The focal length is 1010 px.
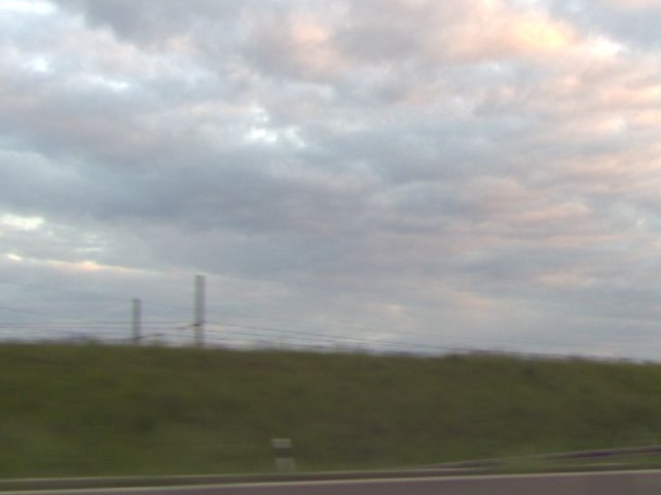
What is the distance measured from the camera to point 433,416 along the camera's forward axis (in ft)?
110

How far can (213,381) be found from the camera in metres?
32.1

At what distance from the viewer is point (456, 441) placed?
32536 millimetres

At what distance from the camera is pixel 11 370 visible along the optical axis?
1183 inches

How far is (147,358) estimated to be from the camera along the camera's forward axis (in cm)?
3247

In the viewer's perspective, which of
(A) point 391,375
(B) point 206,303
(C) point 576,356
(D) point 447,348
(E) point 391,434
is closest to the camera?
(E) point 391,434

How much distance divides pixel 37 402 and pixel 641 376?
24.3 metres

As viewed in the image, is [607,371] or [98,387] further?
[607,371]

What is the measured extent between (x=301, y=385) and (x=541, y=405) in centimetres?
921

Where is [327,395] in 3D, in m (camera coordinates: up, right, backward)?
(-4.70, -0.08, -33.09)

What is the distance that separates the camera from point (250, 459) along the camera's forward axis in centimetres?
2846

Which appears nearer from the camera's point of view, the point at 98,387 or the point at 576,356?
the point at 98,387

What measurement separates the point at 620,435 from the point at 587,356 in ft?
19.4

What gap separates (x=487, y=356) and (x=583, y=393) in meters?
3.98

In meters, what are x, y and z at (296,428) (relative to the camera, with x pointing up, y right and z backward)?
(-5.31, -1.00, -30.75)

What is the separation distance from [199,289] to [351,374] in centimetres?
1896

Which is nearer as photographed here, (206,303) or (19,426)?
(19,426)

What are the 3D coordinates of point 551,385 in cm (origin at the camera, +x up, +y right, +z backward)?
(-505, 848, -3790)

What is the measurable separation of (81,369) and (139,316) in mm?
32726

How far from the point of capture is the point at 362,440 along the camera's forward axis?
102 feet

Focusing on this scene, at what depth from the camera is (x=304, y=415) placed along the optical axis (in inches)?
1238

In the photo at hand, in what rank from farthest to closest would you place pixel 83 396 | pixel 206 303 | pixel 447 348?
pixel 206 303, pixel 447 348, pixel 83 396

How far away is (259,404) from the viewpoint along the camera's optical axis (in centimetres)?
3156
